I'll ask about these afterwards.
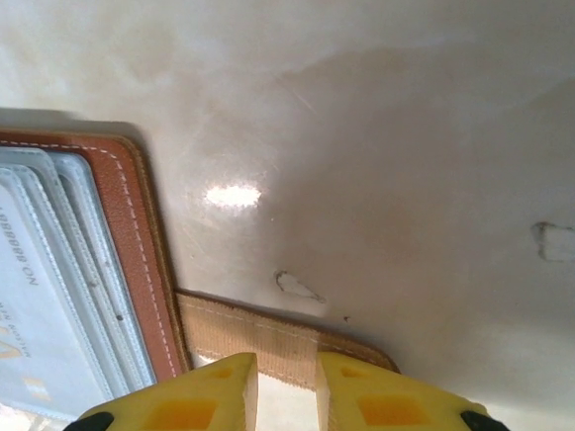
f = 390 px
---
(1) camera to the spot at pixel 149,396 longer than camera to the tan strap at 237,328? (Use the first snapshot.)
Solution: Nope
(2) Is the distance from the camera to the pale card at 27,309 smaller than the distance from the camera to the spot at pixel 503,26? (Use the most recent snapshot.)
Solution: Nope
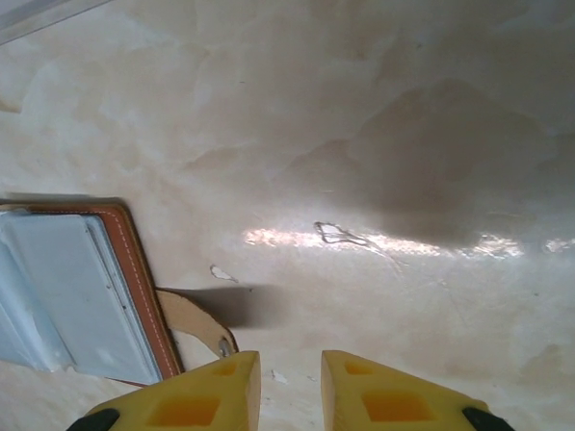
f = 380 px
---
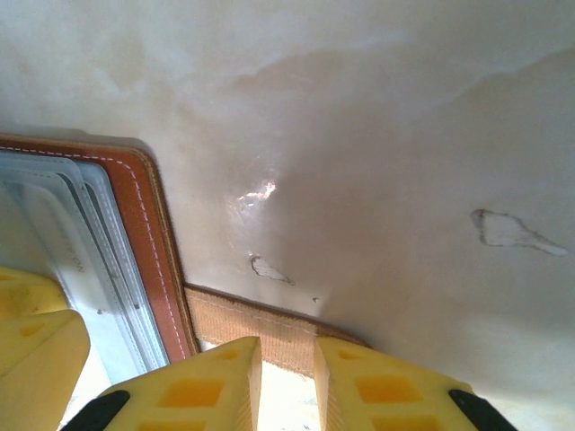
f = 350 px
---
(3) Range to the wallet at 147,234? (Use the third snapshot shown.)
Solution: The camera is 91 mm from the wallet at 147,234.
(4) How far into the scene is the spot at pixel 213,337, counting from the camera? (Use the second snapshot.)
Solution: Around 158 mm.
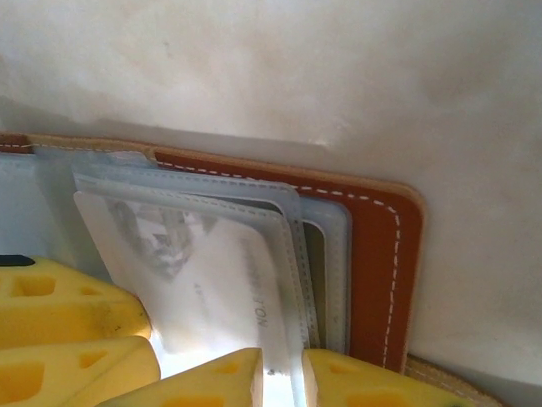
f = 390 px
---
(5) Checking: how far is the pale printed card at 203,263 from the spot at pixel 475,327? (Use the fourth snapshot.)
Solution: It comes to 57 mm.
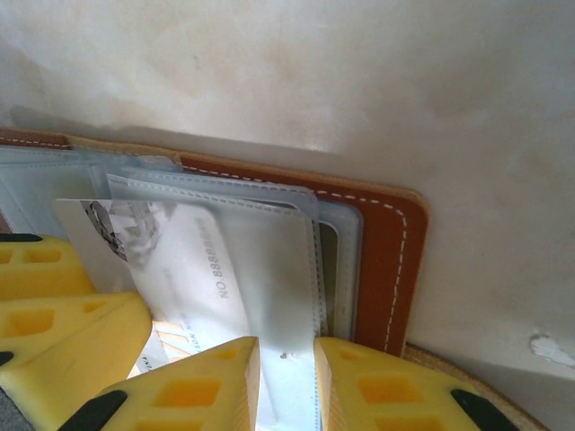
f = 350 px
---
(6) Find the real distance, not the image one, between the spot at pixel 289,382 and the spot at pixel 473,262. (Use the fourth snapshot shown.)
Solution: About 53 mm.
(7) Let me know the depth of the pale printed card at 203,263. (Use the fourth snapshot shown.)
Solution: The pale printed card at 203,263 sits about 87 mm away.
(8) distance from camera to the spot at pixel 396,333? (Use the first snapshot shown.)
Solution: 86 mm.
